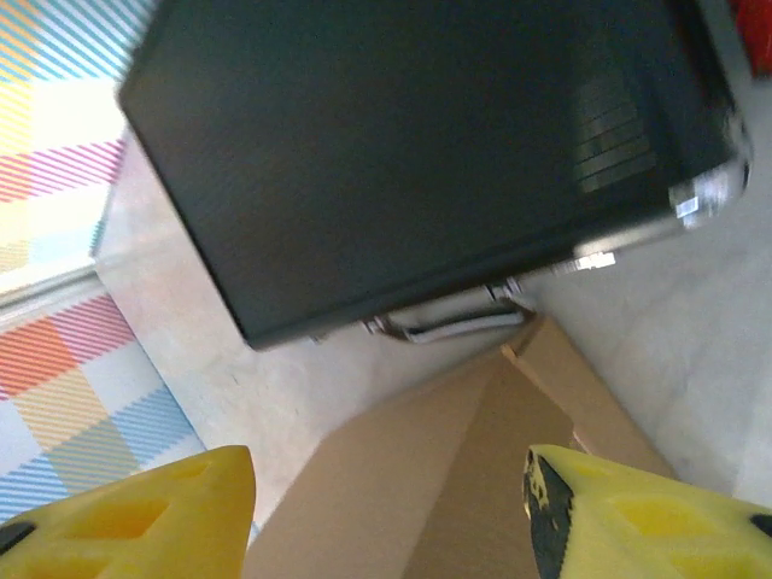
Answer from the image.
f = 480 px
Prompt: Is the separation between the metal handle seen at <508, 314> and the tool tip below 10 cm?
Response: Nope.

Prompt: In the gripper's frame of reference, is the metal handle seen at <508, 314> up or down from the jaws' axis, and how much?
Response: Down 5.1 cm.

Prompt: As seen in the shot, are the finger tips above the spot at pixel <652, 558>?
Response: Yep.

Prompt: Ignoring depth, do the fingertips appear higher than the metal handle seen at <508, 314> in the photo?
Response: Nope.

